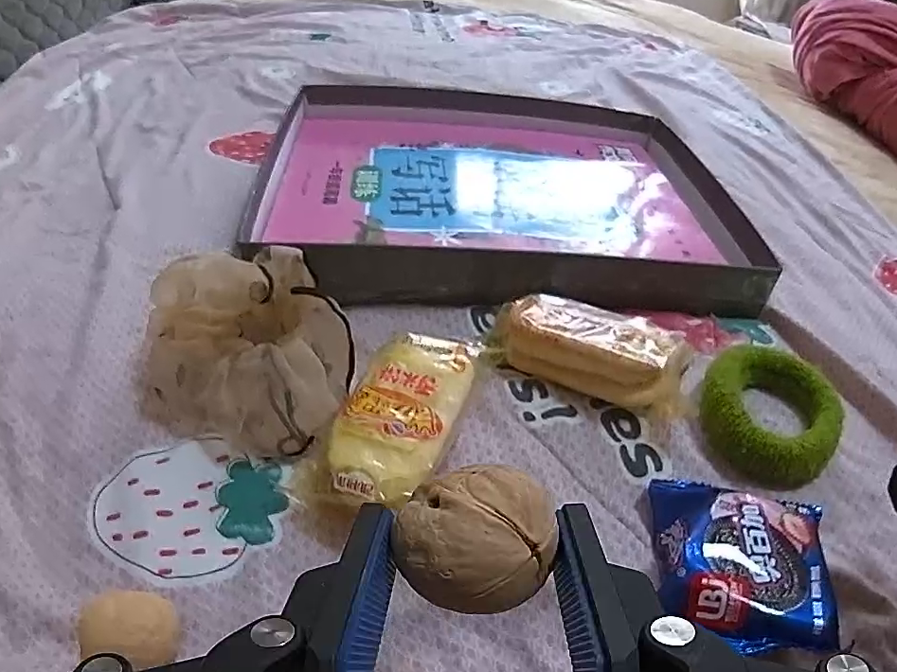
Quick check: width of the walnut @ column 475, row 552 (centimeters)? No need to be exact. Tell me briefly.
Maybe 3 centimeters.

